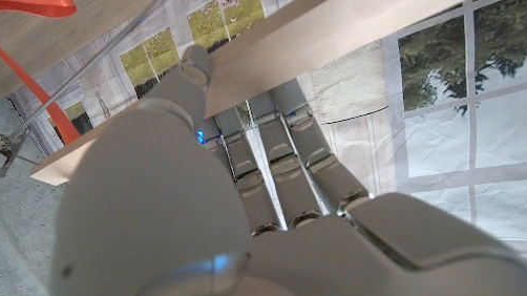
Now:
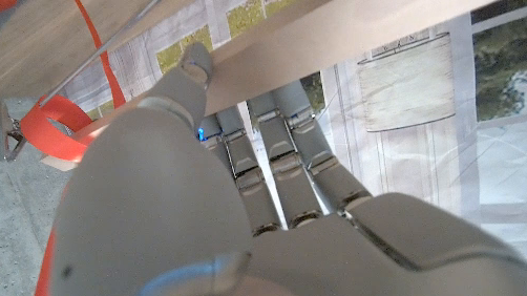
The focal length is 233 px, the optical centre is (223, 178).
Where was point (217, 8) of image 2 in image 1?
[177, 12]
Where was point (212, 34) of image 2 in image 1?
[175, 36]
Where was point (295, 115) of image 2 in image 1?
moved
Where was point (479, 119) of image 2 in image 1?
[405, 109]
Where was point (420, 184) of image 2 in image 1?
[365, 165]
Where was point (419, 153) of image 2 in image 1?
[362, 140]
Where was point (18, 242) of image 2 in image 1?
out of view
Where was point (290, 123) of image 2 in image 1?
moved
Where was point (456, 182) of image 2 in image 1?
[391, 161]
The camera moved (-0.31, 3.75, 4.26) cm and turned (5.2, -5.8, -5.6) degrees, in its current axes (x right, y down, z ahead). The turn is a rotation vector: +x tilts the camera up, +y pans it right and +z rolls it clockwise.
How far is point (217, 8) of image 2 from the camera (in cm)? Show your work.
In image 1: (177, 12)
Lens distortion: small, but non-square pixels can throw off triangulation
Depth by eye ≈ 46.2 cm
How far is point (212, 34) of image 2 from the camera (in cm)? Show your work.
In image 1: (175, 36)
Lens distortion: small, but non-square pixels can throw off triangulation
Depth by eye ≈ 48.0 cm
